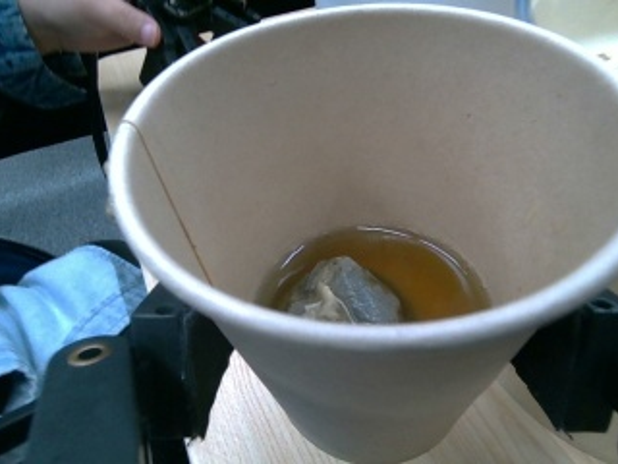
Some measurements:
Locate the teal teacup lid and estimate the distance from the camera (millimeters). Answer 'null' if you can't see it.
null
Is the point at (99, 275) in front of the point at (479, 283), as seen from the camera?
No.
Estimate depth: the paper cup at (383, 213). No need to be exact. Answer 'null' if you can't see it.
About 123 mm.
